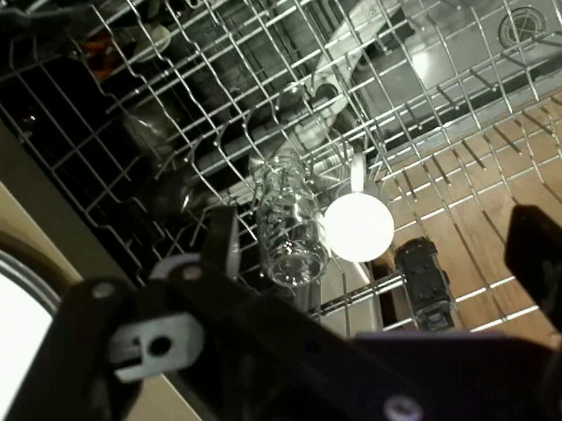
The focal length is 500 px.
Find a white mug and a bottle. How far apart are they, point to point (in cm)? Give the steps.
White mug: pixel (358, 227), depth ≈ 57.0 cm
Bottle: pixel (289, 231), depth ≈ 53.5 cm
Difference in the image plane ≈ 7.9 cm
Depth difference = 57.0 − 53.5 = 3.5 cm
Straight-line distance = √(difference in the image plane² + depth difference²) = √(7.9² + 3.5²) = 8.6 cm
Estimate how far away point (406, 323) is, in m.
0.581
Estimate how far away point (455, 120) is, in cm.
62.6
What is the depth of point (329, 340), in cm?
8.7
